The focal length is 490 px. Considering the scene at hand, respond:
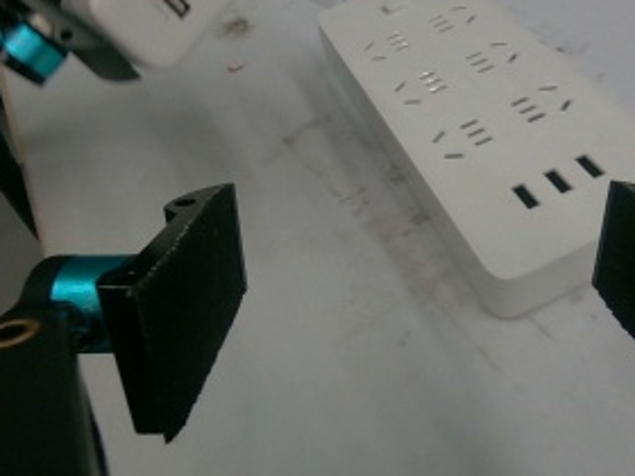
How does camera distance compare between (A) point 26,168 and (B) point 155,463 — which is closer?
(B) point 155,463

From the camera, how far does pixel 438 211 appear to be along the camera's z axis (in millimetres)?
197

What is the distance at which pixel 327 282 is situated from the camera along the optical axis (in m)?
0.217

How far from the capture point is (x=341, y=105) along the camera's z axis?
28.7cm

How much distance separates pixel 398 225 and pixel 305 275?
0.157 feet

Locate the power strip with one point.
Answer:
[502,114]

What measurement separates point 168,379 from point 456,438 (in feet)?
0.384

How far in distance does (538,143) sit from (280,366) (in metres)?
0.137

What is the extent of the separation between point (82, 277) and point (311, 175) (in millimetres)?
181

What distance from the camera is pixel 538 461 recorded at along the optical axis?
15.0cm

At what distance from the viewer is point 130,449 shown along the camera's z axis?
200 mm

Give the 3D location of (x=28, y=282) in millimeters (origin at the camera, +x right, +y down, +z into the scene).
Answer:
(-48, 7, 88)

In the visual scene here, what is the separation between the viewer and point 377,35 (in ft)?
0.876

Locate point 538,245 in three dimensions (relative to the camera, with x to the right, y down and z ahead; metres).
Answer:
(0.077, 0.003, 0.163)

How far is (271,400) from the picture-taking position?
19.3cm

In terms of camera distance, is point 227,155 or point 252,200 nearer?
point 252,200

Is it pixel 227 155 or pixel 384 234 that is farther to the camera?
pixel 227 155

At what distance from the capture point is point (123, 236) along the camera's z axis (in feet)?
0.903
